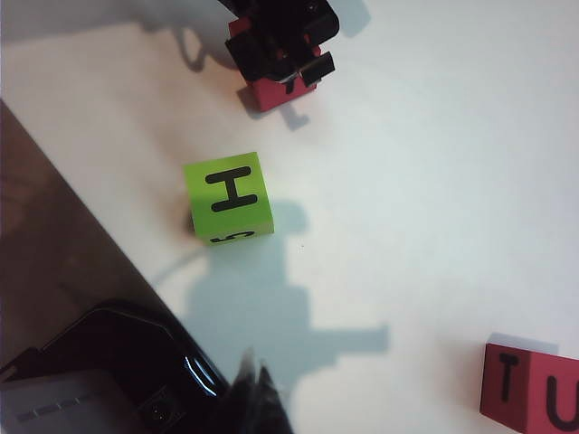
(1) Is the gripper's aim off the pinkish-red block at (270, 94) by no more than 0.04 m? Answer yes or no.
Solution: yes
(2) What vertical correction in the tool frame aligns the tool tip with the red block at (529, 386), in meters? Roughly is fine.
Solution: down: 0.14 m
(3) Is the green block at (228, 194) left or right of the gripper, and by how much, in meters? Roughly is fine.
Solution: left: 0.04 m
(4) How far left or right of the fingertips is the red block at (529, 386), in meters? Roughly is fine.
Solution: right: 0.15 m
